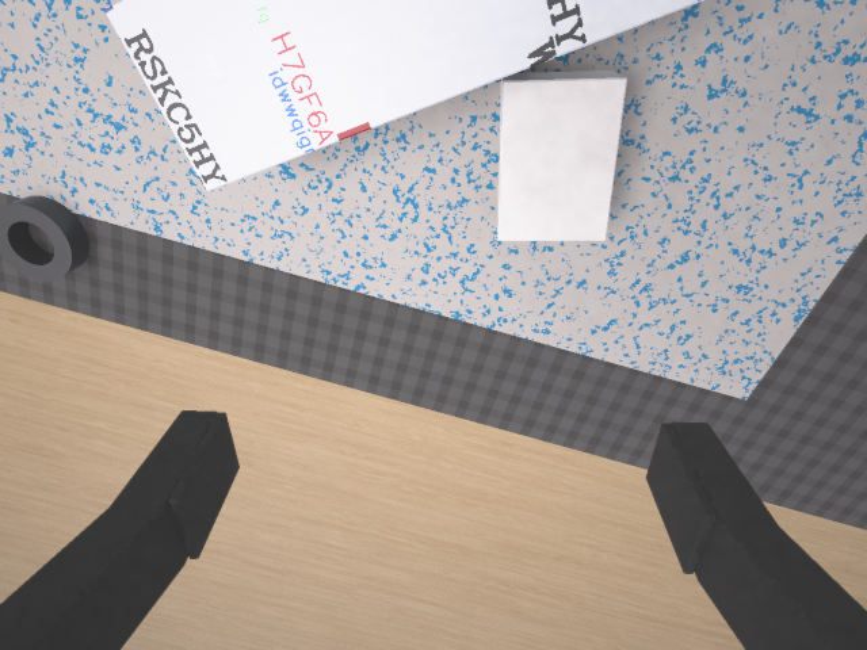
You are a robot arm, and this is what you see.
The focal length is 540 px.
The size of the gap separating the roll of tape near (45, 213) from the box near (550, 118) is 0.29 meters.
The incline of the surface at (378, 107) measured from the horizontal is 0 degrees.
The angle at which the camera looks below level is 60 degrees.
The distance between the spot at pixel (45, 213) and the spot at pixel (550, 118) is 0.33 meters.
